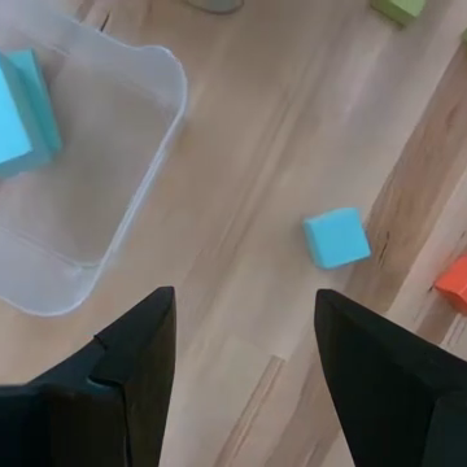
Q1. Would going 10 cm forward take the gripper's fingertips beyond the small blue cube at pixel column 336, row 235? Yes or no?
A1. No

Q2. Must the small blue cube at pixel column 336, row 235 travel right to line up horizontally with the gripper, which stays where it is? Yes or no?
A2. No

